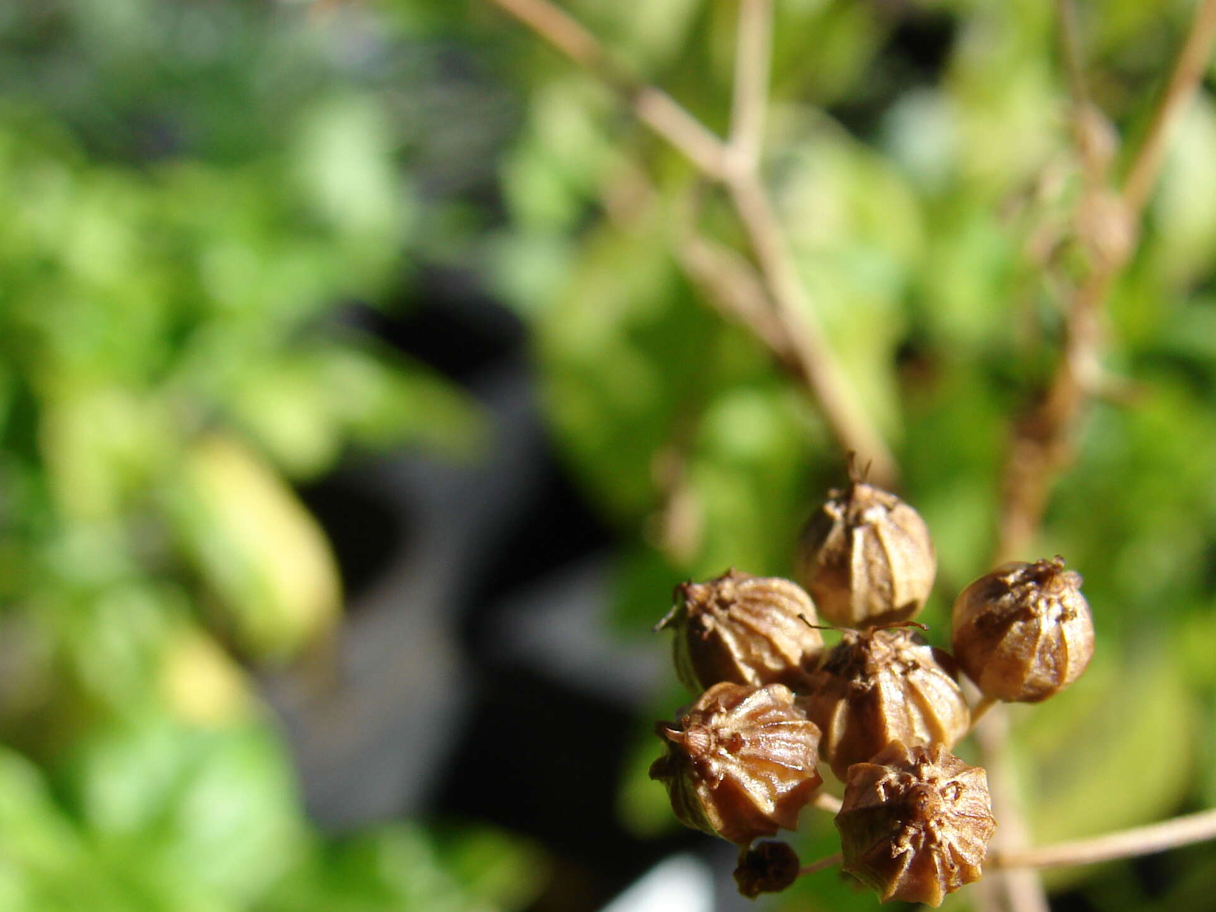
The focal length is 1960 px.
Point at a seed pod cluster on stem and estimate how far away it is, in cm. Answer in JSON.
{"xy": [857, 697], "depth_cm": 5.4}
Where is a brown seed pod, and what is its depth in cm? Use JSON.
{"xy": [740, 762], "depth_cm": 5.2}
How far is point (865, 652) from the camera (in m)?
0.05
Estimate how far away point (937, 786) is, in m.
0.05
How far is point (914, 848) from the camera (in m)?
0.05
